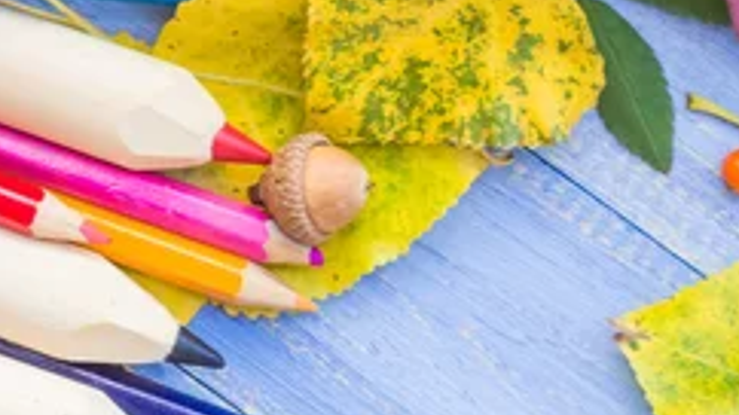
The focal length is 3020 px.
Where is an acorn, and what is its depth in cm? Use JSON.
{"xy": [313, 190], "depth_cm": 56.2}
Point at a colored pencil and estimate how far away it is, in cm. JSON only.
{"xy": [29, 157], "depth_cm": 56.6}
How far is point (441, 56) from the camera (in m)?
0.57
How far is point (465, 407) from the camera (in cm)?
58.4
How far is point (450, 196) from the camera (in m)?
0.58
